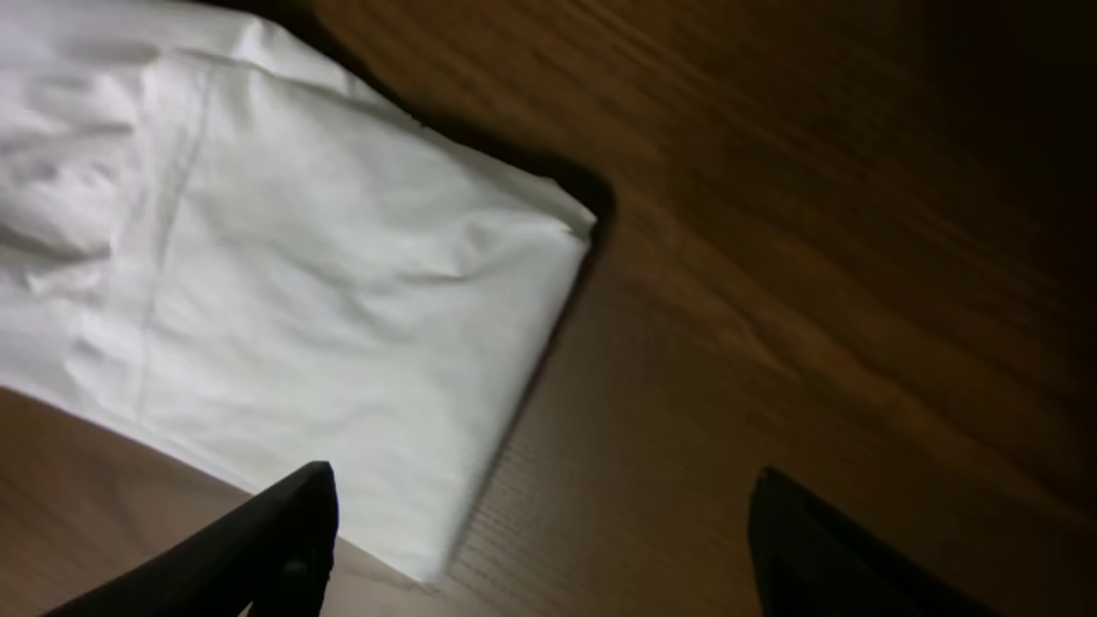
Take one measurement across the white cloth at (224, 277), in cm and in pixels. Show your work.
Real span: about 20.1 cm
Endpoints: (147, 442), (327, 61)
Span in pixels = sqrt((327 - 147)^2 + (442 - 61)^2) = 421 px
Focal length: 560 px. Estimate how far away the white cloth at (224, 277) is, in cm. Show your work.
Distance = focal length * real span / span in pixels = 560 * 20.1 / 421 = 26.7 cm
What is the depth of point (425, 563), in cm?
26.4
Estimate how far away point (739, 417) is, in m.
0.245
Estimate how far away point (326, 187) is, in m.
0.243
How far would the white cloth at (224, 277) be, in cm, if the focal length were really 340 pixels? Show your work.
Distance = focal length * real span / span in pixels = 340 * 20.1 / 421 = 16.2 cm
